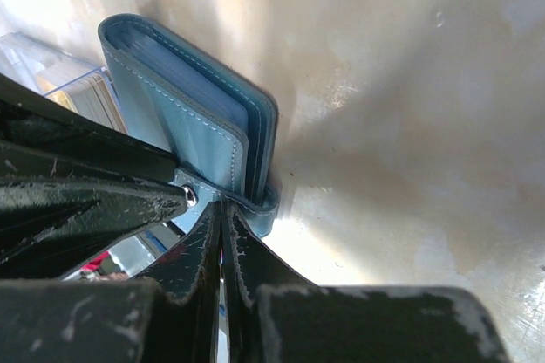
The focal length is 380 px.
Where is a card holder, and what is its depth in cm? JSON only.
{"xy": [195, 110], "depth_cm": 12.0}
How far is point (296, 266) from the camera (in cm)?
16.8
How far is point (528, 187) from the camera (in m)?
0.070
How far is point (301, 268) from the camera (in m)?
0.165
